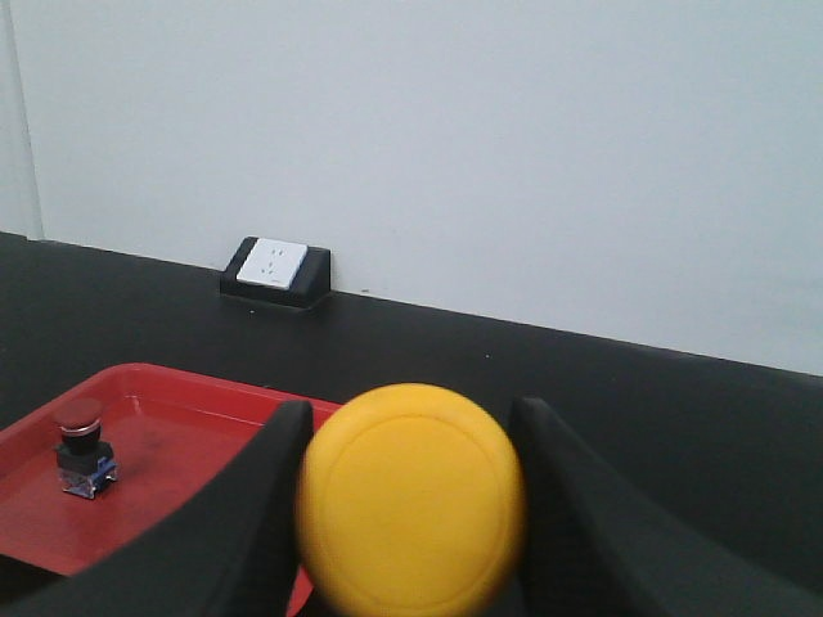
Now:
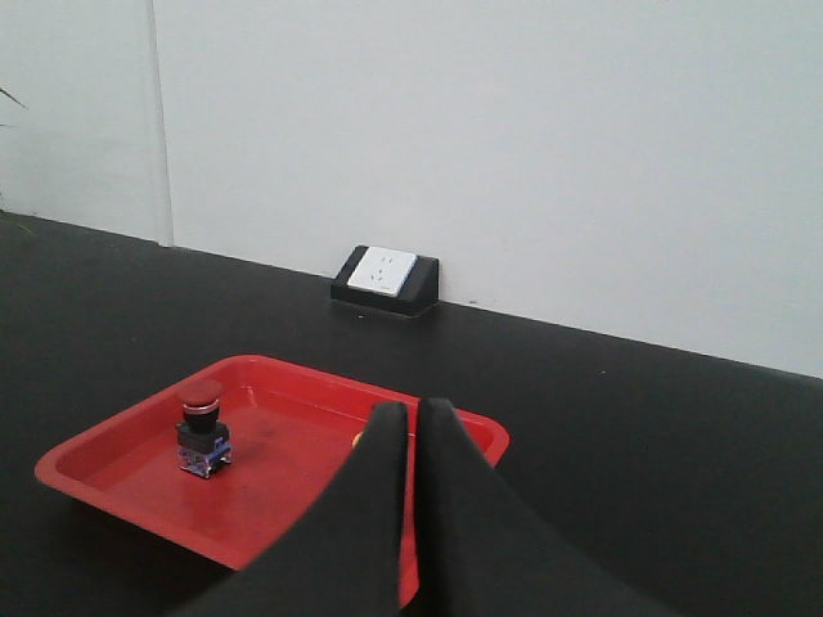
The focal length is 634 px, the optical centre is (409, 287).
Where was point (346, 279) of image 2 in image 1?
[235, 273]
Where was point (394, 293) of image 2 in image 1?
[285, 286]
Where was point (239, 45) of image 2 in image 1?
[106, 27]
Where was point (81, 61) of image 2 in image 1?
out of view
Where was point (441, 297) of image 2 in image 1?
[334, 287]
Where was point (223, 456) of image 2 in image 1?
[108, 475]
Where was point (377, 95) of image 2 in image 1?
[258, 84]
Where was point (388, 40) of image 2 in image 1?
[267, 28]
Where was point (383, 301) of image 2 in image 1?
[275, 294]
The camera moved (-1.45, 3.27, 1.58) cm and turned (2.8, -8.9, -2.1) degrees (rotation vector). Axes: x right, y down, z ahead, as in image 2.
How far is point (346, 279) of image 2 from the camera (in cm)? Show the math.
Match in image 1: (235, 273)
Lens distortion: small
With the camera's turn undone = (235, 273) rotated by (-2.8, 8.9, 2.1) degrees = (337, 300)
Shift in y = 300 − 279 = 21 px
Pixels from centre = 300 − 287 = 13 px
Depth = (focal length × move down − pixels from centre × move ahead) ÷ shift = (634 × 3.27 − 13 × 1.58) ÷ 21 = (2073.18 − 20.54) ÷ 21 = 2052.64 ÷ 21 = 97.7 cm
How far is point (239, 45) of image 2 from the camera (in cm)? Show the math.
Match in image 1: (106, 27)
Lens distortion: small
With the camera's turn undone = (106, 27) rotated by (-2.8, 8.9, 2.1) degrees = (232, 68)
Shift in y = 68 − 45 = 23 px
Pixels from centre = 68 − 287 = -219 px
Depth = (focal length × move down − pixels from centre × move ahead) ÷ shift = (634 × 3.27 − (-219) × 1.58) ÷ 23 = (2073.18 − (-346.02)) ÷ 23 = 2419.2 ÷ 23 = 105.2 cm
